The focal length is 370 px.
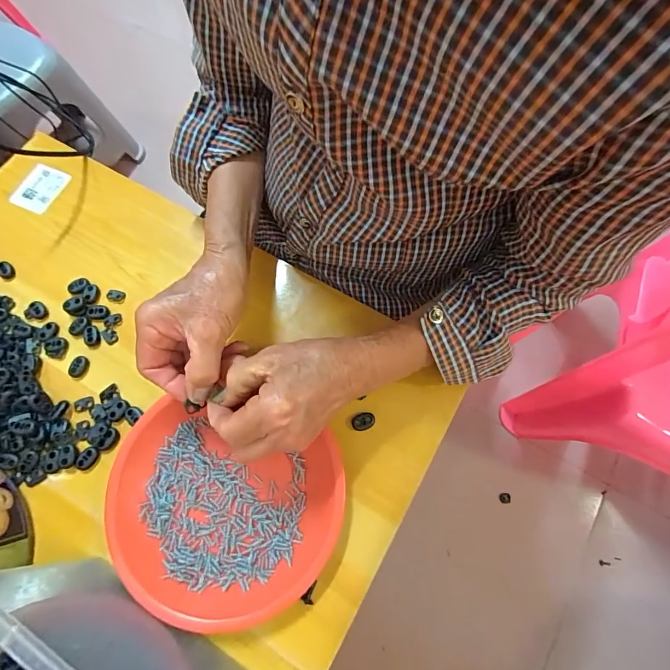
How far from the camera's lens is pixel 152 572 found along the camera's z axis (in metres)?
0.301

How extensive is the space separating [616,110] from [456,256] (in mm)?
213

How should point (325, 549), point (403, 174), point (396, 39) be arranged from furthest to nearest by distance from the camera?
point (325, 549)
point (403, 174)
point (396, 39)

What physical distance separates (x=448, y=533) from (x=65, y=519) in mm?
684

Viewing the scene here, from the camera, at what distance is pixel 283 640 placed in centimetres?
30.0

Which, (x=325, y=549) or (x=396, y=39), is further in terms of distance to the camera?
(x=325, y=549)

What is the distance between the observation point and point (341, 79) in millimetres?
181

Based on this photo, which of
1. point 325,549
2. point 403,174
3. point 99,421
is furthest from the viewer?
point 99,421

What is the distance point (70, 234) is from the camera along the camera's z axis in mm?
418

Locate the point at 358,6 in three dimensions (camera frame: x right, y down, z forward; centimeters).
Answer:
(1.1, -14.9, 16.8)

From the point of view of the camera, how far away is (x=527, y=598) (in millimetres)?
700

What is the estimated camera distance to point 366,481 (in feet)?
1.103

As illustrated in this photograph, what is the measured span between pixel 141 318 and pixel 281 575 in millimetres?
231

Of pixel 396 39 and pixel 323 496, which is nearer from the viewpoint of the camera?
pixel 396 39

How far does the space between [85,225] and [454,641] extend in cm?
88.5

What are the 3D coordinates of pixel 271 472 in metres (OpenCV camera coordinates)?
(-0.057, 0.124, 0.337)

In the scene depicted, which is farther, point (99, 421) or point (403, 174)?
point (99, 421)

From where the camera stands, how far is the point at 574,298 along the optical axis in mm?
320

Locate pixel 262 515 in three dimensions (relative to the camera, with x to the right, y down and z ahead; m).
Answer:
(-0.063, 0.157, 0.323)

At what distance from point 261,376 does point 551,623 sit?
79.2cm

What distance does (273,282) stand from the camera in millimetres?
393

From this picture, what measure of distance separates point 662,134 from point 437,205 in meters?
0.136

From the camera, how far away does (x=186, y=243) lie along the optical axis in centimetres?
41.6
